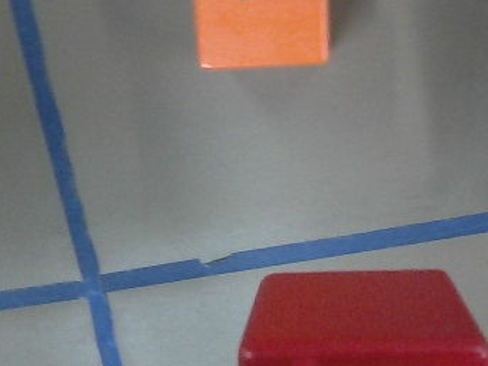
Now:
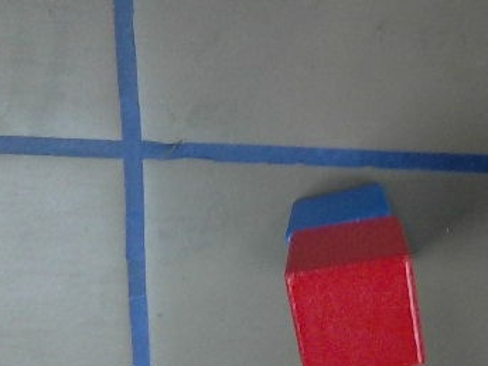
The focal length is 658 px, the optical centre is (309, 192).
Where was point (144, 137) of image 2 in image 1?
out of view
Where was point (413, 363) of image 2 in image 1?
out of view
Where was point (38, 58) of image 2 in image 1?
out of view
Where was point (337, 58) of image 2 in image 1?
out of view
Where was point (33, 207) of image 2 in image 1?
out of view
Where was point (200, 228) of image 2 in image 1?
out of view
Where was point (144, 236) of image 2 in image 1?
out of view
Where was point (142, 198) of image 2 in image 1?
out of view
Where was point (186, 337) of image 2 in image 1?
out of view
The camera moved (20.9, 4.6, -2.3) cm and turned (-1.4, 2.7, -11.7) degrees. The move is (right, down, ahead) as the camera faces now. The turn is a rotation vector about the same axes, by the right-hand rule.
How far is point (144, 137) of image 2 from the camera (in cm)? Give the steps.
In image 1: out of view, so can't triangulate
Estimated depth ≈ 33.8 cm
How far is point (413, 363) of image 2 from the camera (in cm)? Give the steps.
In image 1: out of view, so can't triangulate
Estimated depth ≈ 26.4 cm
